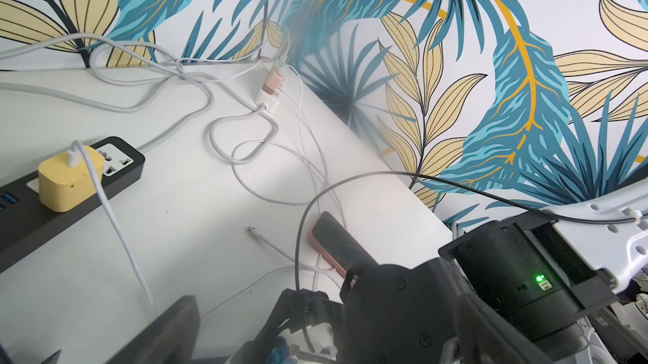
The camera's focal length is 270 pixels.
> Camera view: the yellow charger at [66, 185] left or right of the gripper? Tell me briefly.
Left.
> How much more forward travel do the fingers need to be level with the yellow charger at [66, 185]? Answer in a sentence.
That'd be 12.7 centimeters.
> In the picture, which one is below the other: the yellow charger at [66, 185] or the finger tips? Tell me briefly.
In the picture, the finger tips are below the yellow charger at [66, 185].
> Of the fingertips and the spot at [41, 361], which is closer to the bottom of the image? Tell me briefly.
The spot at [41, 361] is closer to the bottom edge than the fingertips.
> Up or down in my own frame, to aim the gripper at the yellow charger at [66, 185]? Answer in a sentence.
It's down in the gripper's frame.
